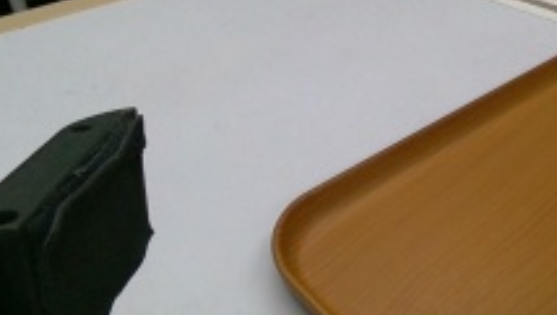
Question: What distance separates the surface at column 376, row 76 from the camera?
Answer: Approximately 34.2 cm.

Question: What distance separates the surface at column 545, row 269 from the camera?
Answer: Approximately 20.7 cm.

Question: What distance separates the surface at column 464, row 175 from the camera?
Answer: Approximately 25.5 cm.

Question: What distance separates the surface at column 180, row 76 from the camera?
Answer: Approximately 36.5 cm.

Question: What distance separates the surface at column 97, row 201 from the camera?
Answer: Approximately 8.3 cm.

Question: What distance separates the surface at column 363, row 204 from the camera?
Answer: Approximately 24.7 cm.

